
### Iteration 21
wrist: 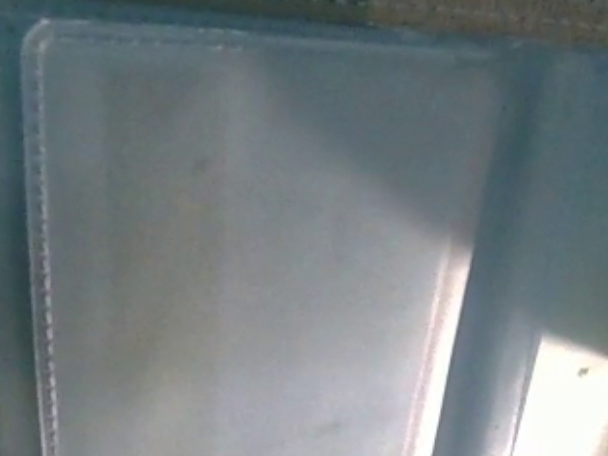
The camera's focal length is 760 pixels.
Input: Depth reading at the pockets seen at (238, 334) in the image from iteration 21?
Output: 9.7 cm
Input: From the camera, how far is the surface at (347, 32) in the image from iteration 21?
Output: 9.1 cm

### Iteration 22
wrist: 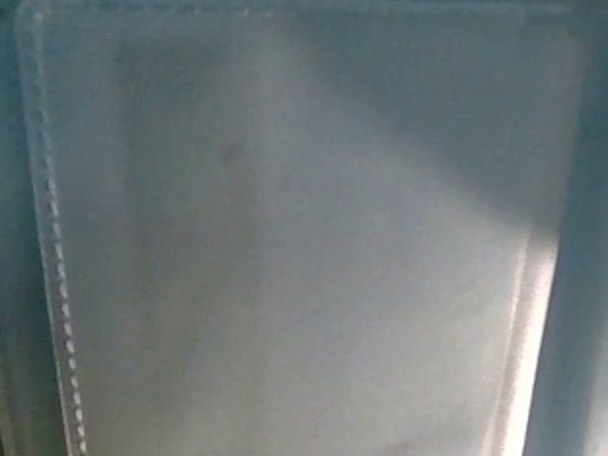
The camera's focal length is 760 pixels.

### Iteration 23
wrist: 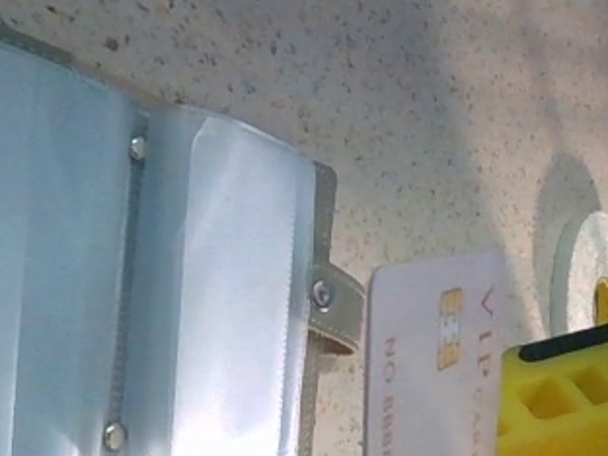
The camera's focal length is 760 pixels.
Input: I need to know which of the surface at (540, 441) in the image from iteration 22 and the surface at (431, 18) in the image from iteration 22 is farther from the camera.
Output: the surface at (540, 441) in the image from iteration 22
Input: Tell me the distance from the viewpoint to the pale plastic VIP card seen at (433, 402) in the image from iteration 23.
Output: 10.5 cm
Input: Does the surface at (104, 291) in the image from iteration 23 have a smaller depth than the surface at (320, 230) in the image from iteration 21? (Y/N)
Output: N
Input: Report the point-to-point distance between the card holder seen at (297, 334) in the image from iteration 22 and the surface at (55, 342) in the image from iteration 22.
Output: 2.6 cm
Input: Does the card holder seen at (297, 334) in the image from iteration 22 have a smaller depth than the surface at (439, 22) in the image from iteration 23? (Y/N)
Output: Y
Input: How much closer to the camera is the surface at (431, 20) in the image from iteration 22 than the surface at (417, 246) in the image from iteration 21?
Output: 2.5 cm
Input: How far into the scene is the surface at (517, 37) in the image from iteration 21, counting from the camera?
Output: 10.7 cm
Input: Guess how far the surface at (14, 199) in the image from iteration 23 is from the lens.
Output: 16.6 cm
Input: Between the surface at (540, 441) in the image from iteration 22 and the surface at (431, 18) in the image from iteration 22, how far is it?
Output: 5.9 cm
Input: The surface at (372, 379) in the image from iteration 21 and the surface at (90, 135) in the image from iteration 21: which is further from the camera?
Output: the surface at (372, 379) in the image from iteration 21
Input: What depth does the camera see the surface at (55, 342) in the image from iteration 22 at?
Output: 8.1 cm
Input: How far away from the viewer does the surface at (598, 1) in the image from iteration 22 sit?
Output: 8.6 cm
